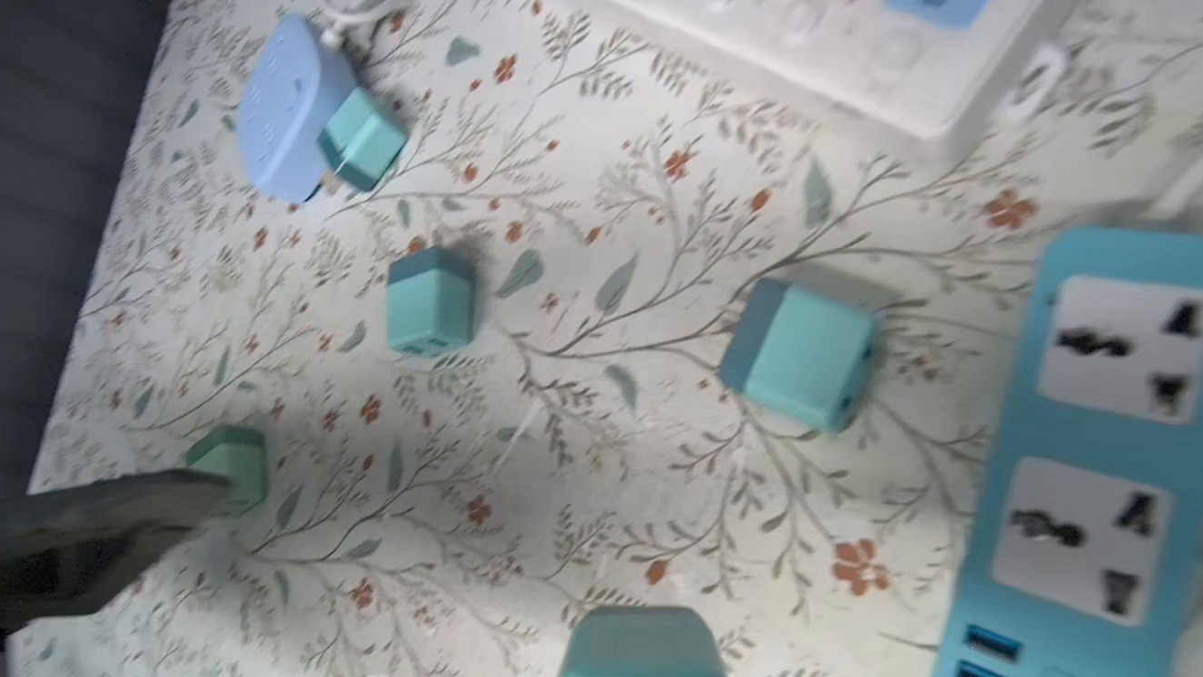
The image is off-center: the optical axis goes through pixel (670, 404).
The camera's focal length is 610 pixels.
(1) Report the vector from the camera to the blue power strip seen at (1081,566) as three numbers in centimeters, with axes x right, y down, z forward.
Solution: 11.4, 4.0, 16.0
